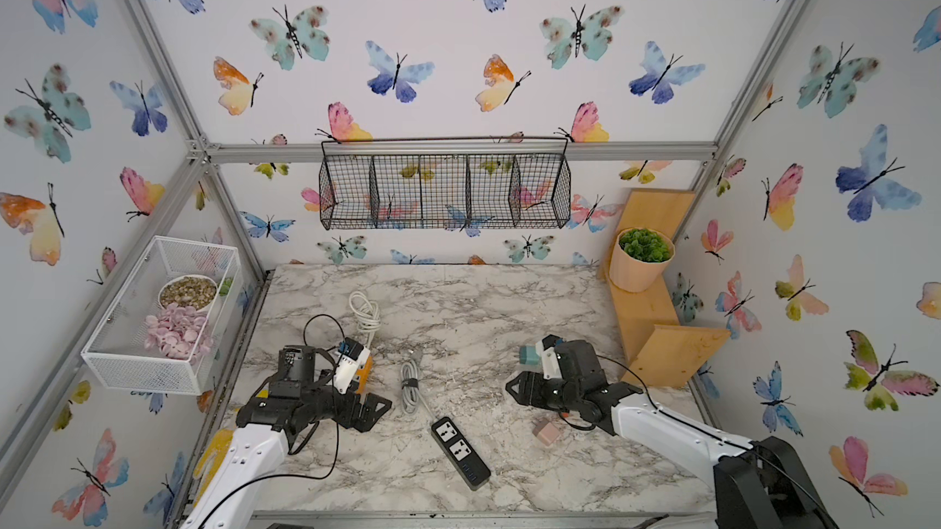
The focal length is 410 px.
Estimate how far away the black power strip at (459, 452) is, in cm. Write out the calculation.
Real size ~ 16.9 cm
Endpoints: (432, 421), (486, 484)
Size in pixels = sqrt((486 - 432)**2 + (484 - 421)**2) = 83 px
Distance = focal length * real size / size in pixels = 410 * 16.9 / 83 = 83.5 cm
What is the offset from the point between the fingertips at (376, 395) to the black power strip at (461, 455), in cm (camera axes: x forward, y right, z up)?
5.1, 16.9, -13.5
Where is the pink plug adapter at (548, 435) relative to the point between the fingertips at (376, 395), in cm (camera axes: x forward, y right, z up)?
8.9, 36.1, -10.4
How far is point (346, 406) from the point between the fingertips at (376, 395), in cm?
10.6
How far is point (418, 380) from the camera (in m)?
0.981
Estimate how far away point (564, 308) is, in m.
1.154
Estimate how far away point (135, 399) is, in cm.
79.9
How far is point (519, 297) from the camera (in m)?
1.177
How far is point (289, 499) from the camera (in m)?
0.835
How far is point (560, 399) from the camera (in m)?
0.761
